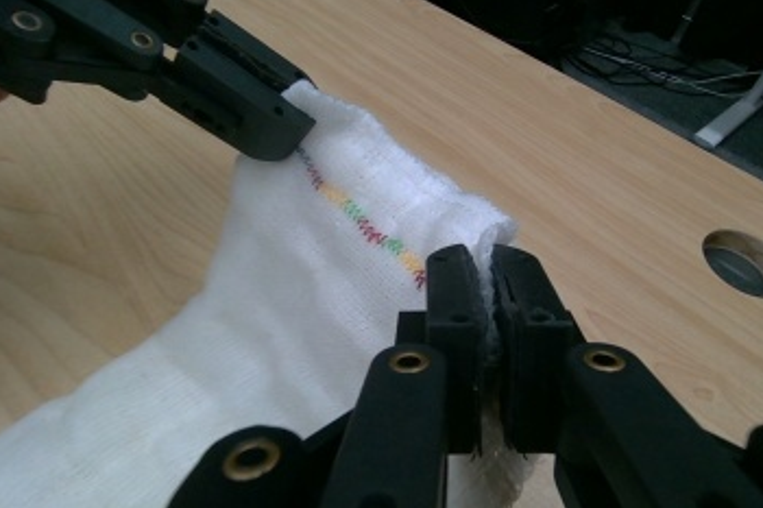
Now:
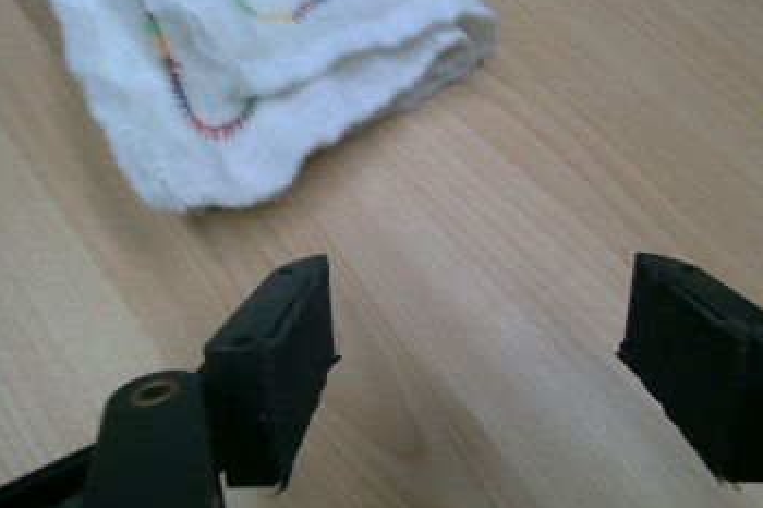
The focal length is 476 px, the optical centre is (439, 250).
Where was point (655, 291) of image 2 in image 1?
on the gripper
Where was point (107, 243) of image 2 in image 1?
out of view
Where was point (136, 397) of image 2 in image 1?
on the gripper
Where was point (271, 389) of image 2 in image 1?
on the gripper
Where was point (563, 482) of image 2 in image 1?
out of view
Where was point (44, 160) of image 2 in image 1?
out of view
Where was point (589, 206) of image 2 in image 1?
out of view
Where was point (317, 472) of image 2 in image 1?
out of view
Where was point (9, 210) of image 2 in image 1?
out of view
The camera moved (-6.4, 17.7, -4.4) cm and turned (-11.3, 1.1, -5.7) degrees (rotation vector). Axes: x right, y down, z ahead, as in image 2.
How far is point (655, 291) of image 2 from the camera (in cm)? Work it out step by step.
Same point in image 1: it moves with the camera, so can't triangulate
Estimated depth ≈ 8.5 cm
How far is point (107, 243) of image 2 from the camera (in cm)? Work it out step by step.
Same point in image 1: out of view, so can't triangulate
Estimated depth ≈ 14.1 cm
